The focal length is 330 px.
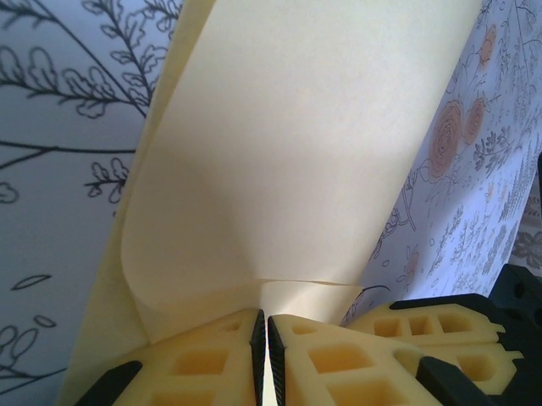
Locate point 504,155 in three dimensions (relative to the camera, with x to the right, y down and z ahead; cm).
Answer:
(18.6, -3.9, 26.3)

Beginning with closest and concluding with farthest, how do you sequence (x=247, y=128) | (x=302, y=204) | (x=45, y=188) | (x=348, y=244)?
(x=45, y=188) < (x=247, y=128) < (x=302, y=204) < (x=348, y=244)

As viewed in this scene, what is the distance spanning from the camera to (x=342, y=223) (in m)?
0.111

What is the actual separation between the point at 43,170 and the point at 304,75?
0.057m

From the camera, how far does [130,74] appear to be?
54 millimetres

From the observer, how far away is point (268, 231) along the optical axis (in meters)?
0.086

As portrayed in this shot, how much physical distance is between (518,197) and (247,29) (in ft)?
1.380

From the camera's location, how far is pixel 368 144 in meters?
0.108

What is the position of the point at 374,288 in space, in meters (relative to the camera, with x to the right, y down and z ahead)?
(0.046, 0.039, 0.150)

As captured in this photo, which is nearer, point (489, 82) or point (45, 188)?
point (45, 188)

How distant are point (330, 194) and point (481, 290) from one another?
36.2cm

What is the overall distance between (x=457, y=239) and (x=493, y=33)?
0.431ft

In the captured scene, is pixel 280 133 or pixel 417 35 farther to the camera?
pixel 417 35

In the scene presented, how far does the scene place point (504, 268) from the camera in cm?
15.0

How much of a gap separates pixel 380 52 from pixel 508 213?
0.349 metres

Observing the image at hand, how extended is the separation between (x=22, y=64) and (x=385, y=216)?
12.4cm

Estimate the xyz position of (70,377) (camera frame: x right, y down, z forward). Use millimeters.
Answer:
(-38, 32, 61)

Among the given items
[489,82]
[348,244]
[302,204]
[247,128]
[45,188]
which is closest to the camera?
[45,188]

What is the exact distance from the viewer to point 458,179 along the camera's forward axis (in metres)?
0.195

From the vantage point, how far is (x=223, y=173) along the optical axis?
0.232 ft

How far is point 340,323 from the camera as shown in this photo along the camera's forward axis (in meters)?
0.134

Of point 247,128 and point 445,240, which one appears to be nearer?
point 247,128

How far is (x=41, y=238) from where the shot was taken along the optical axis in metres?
0.051
